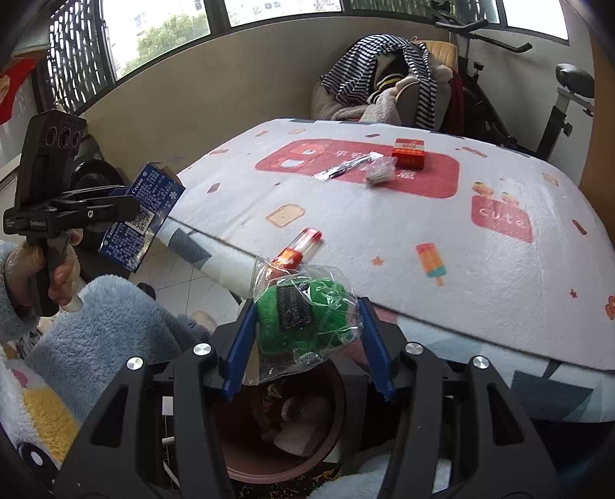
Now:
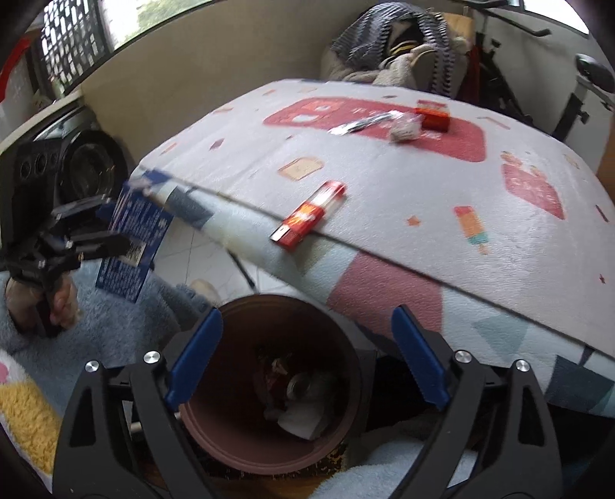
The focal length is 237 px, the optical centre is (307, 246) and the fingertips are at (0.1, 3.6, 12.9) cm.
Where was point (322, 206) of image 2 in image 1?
[300, 251]
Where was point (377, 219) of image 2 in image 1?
[346, 261]
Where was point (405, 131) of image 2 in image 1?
[379, 174]
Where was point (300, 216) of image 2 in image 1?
[281, 260]
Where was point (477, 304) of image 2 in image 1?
[430, 330]
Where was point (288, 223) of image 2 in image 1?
[272, 266]
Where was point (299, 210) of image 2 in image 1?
[281, 255]
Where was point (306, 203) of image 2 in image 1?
[287, 249]
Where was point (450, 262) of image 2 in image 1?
[407, 295]
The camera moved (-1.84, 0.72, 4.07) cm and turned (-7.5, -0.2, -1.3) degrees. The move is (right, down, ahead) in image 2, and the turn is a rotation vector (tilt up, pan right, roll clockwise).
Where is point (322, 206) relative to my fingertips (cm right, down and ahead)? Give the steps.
In image 1: (300, 251)
Lens distortion: small
Corrected for the turn = (300, 251) rotated by (7.5, 0.2, 1.3) degrees = (301, 220)
Parallax in x = 301 - 322 = -21 px
Pixels from centre = 301 - 307 = -6 px
Depth = (focal length · move right - pixels from centre · move ahead) / parallax = (237 · (-1.84) - (-6) · 4.07) / (-21) = (-436.08 - (-24.42)) / (-21) = -411.66 / (-21) = 19.6 cm
Right of the camera = (x - centre x) · depth / focal length = (322 - 307) · 19.6 / 237 = 1.2 cm
Down from the camera = (y - centre y) · depth / focal length = (206 - 246) · 19.6 / 237 = -3.3 cm
Offset = (right, down, depth) - fingertips = (1.2, -3.3, 19.6) - (0.1, 3.6, 12.9) = (1.1, -6.9, 6.7) cm
Between the fingers? no
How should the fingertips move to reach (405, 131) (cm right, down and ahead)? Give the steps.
In image 1: (379, 174)
Lens distortion: too large to triangulate
Depth by eye ≈ 25.8 cm
Right of the camera ≈ 12.4 cm
Down from the camera ≈ -14.7 cm
Offset = (right, down, depth) - fingertips = (12.4, -14.7, 25.8) - (0.1, 3.6, 12.9) = (12.3, -18.3, 12.9) cm
Between the fingers? no
